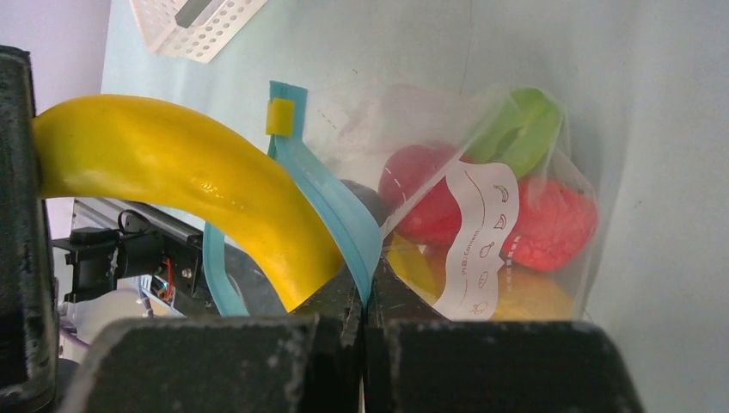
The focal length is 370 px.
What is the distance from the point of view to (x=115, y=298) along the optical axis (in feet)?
2.12

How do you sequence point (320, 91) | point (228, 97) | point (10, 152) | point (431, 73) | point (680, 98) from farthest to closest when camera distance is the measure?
point (228, 97)
point (320, 91)
point (431, 73)
point (680, 98)
point (10, 152)

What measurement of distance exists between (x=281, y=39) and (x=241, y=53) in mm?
71

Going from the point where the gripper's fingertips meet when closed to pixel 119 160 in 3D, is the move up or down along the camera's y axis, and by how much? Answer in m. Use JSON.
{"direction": "up", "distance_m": 0.030}

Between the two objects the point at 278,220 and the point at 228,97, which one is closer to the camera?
the point at 278,220

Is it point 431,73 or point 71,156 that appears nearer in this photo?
point 71,156

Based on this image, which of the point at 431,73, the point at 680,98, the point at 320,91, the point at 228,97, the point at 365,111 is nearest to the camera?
the point at 680,98

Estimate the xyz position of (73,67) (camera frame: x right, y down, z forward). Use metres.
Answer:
(-0.528, -0.252, 0.657)

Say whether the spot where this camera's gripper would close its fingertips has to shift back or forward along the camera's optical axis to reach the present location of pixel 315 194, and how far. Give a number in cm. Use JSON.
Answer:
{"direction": "back", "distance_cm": 3.3}

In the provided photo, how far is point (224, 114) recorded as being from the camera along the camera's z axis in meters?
0.50

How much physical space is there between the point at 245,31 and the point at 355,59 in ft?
0.59

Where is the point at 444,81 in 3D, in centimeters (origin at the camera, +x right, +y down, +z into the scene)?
(7.1, -11.7, 33.9)

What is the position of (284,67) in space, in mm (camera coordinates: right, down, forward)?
(-98, -167, 439)

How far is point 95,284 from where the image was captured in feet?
1.50

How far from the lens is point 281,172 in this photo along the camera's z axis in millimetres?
119

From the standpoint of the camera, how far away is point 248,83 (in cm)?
47.2

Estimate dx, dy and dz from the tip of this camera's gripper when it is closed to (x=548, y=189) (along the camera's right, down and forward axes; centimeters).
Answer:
(13.7, -3.1, 12.7)

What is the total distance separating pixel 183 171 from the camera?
10.6 centimetres

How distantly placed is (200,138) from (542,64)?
28.5 centimetres

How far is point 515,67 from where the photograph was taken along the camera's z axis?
0.31m

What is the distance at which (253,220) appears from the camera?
112 millimetres

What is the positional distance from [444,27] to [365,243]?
0.30m

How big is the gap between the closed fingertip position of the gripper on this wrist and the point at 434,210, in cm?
9.6

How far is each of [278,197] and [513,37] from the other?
282mm

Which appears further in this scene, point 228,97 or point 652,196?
point 228,97

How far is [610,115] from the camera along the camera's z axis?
27.4cm

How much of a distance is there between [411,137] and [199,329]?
33.5cm
